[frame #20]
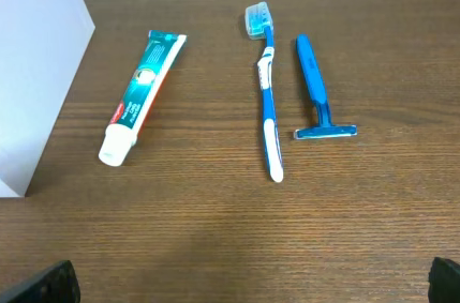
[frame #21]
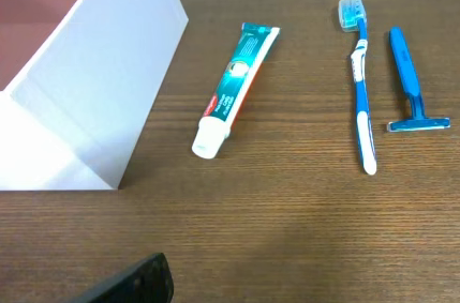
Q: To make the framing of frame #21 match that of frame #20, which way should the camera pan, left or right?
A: Right
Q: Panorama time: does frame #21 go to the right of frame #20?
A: No
